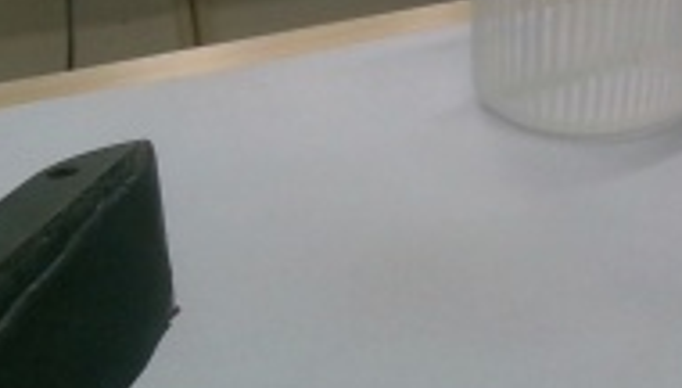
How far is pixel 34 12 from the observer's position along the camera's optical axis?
1426mm

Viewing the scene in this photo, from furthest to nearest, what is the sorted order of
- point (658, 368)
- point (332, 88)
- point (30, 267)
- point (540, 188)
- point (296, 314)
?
point (332, 88) → point (540, 188) → point (296, 314) → point (658, 368) → point (30, 267)

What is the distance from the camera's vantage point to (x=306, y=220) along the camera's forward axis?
32.1 cm

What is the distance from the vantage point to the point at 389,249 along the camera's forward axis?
0.988 feet

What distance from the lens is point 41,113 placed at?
41.8cm

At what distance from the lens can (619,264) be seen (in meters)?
0.281

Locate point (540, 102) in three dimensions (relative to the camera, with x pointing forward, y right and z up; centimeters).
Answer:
(36.1, 9.5, 4.3)

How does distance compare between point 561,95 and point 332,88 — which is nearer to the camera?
point 561,95

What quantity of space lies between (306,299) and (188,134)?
142mm

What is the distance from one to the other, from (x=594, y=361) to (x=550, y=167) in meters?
0.121

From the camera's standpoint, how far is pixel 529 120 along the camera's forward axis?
14.56 inches

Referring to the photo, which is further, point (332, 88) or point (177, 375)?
point (332, 88)

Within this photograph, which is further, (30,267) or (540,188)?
(540,188)

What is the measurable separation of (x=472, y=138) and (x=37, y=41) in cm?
126.3

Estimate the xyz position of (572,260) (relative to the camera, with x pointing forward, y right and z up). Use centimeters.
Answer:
(28.6, 8.7, -2.5)

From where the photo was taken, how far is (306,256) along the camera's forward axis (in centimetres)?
30.1

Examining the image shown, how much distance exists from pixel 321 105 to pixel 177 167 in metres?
0.083

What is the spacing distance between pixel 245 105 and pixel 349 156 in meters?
0.077

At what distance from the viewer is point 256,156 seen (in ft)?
1.208

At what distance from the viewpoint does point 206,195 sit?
34.1cm

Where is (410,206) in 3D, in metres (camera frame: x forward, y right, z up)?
(0.325, 0.030, -0.005)

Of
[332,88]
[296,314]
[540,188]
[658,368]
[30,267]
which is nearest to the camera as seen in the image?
[30,267]
